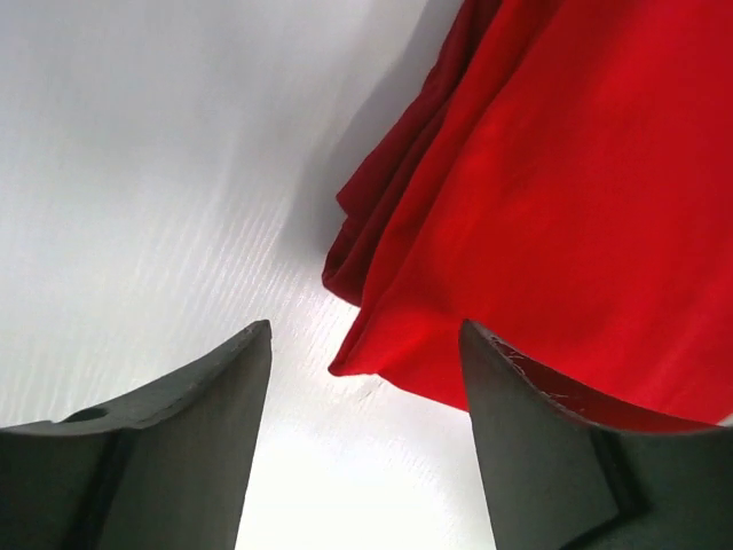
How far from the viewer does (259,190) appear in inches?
7.31

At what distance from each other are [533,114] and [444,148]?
0.035m

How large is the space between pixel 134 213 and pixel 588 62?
0.182 m

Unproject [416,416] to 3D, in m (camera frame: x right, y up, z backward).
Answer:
(0.027, -0.080, -0.259)

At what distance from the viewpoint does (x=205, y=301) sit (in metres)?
0.200

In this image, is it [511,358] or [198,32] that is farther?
[198,32]

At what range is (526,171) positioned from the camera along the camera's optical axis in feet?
0.564

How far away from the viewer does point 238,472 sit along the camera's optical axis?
0.360 feet

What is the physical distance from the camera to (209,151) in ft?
0.574

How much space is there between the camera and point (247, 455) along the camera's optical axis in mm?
118

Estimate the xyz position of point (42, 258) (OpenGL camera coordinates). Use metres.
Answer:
(-0.131, 0.008, -0.177)

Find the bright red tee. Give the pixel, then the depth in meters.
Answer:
[550,206], 0.178 meters

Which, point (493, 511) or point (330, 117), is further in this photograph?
point (330, 117)

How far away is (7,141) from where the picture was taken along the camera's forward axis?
0.518 feet

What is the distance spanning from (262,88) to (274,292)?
0.087 meters

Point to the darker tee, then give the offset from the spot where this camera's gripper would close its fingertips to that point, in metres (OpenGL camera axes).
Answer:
(389, 173), offset (0.010, 0.061, -0.037)

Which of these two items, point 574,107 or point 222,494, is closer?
point 222,494

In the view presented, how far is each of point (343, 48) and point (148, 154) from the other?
8.5cm

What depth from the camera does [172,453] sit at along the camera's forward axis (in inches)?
2.90
